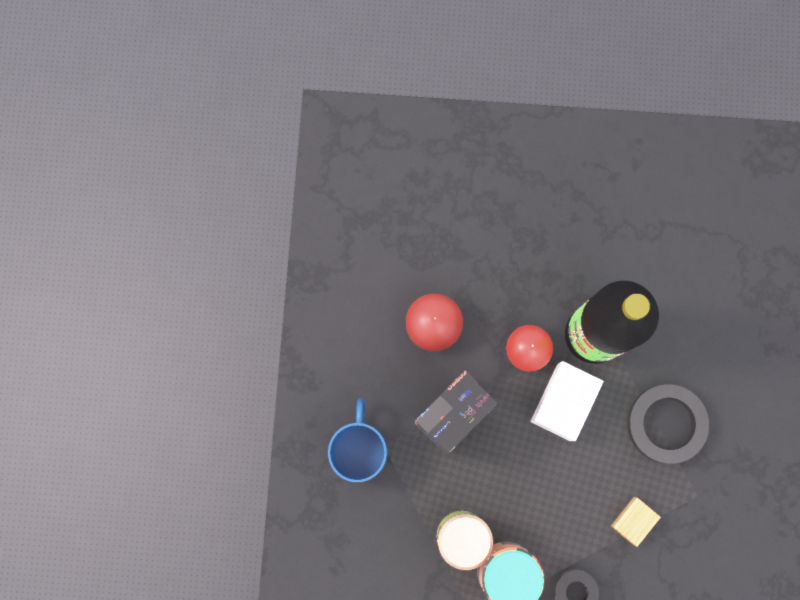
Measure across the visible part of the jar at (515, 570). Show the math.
True span ≈ 8.9 cm
Edges: (477, 570), (542, 570)
Span in the image = 542 - 477 = 65 px
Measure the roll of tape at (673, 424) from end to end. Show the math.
True span ≈ 11.7 cm
Edges: (627, 424), (708, 424)
Span in the image = 708 - 627 = 81 px
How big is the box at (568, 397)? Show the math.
True span ≈ 9.7 cm
Edges: (552, 432), (581, 371)
Span in the image = √((581 - 552)² + (432 - 371)²) = 68 px
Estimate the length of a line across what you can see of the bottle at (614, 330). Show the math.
True span ≈ 8.3 cm
Edges: (596, 293), (625, 351)
Span in the image = √((625 - 596)² + (351 - 293)²) = 65 px
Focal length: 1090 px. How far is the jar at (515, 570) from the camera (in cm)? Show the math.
Distance from the camera = focal length × true span / span in the image = 1090 × 8.9 / 65 = 149.2 cm
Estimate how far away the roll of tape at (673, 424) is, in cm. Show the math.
Distance from the camera = focal length × true span / span in the image = 1090 × 11.7 / 81 = 157.4 cm
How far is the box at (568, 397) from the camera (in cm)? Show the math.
Distance from the camera = focal length × true span / span in the image = 1090 × 9.7 / 68 = 155.5 cm
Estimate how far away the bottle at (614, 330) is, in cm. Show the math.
Distance from the camera = focal length × true span / span in the image = 1090 × 8.3 / 65 = 139.2 cm
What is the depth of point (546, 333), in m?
1.58
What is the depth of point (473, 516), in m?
1.49
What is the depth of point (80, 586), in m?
2.17
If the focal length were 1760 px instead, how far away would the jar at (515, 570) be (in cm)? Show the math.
Distance from the camera = focal length × true span / span in the image = 1760 × 8.9 / 65 = 241.0 cm
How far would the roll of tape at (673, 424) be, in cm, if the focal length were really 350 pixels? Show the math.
Distance from the camera = focal length × true span / span in the image = 350 × 11.7 / 81 = 50.6 cm
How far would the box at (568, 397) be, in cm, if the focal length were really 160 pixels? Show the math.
Distance from the camera = focal length × true span / span in the image = 160 × 9.7 / 68 = 22.8 cm
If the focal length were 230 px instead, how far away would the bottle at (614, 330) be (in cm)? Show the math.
Distance from the camera = focal length × true span / span in the image = 230 × 8.3 / 65 = 29.4 cm
